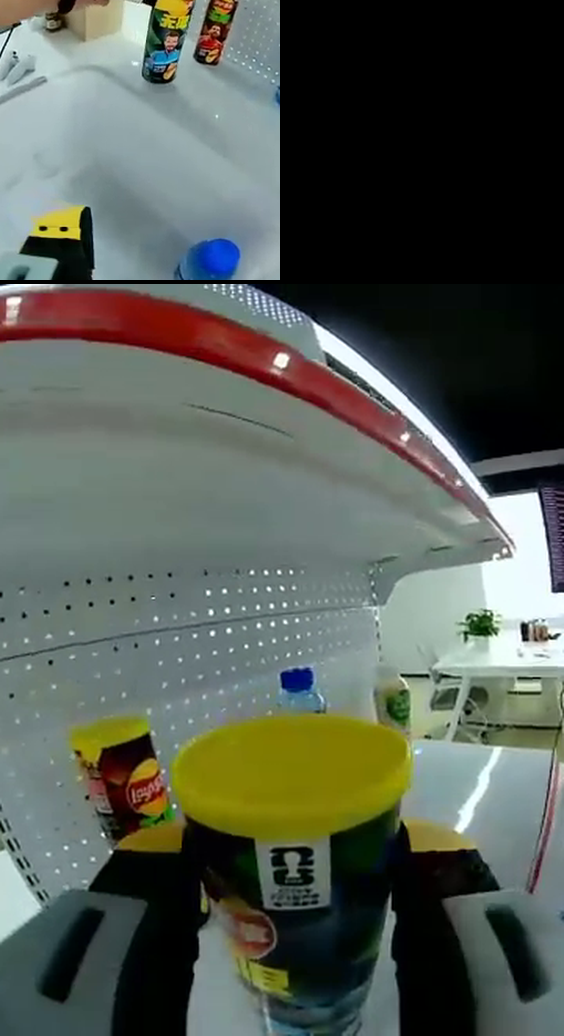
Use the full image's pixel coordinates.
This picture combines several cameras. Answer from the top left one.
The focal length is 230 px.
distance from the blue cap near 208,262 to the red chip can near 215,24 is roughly 462 millimeters
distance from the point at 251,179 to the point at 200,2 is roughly 511 millimeters
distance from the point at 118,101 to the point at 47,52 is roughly 582 millimeters
